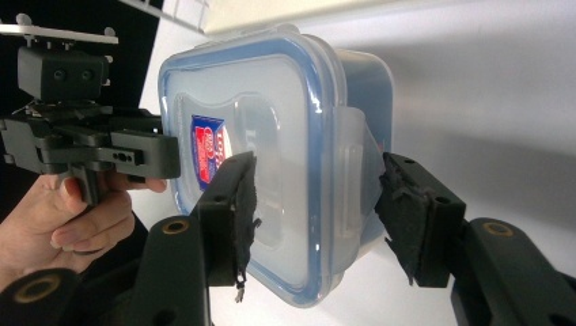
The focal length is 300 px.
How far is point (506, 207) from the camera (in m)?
0.112
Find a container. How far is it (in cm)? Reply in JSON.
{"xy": [262, 90], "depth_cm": 9.1}
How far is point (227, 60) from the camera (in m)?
0.103
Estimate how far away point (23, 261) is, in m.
0.217
